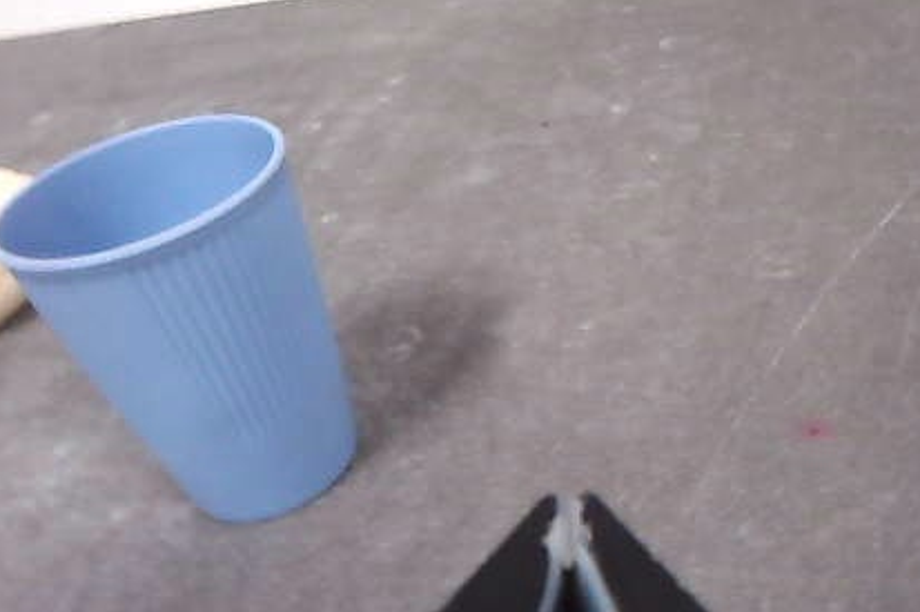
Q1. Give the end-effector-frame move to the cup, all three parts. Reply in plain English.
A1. 9.9 centimeters to the left, 0.2 centimeters up and 12.0 centimeters forward, gripper frame.

